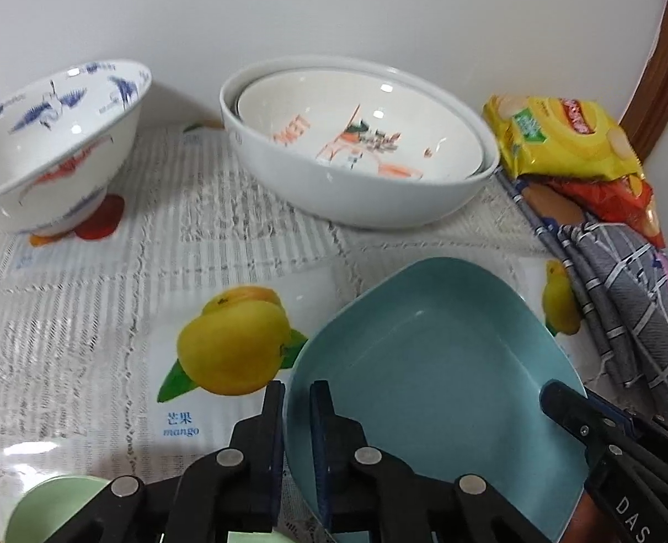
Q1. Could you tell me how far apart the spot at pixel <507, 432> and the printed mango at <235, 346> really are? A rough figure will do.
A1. 144 mm

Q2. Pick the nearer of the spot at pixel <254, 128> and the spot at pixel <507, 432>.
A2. the spot at pixel <507, 432>

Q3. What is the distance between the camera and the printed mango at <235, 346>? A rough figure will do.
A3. 154 mm

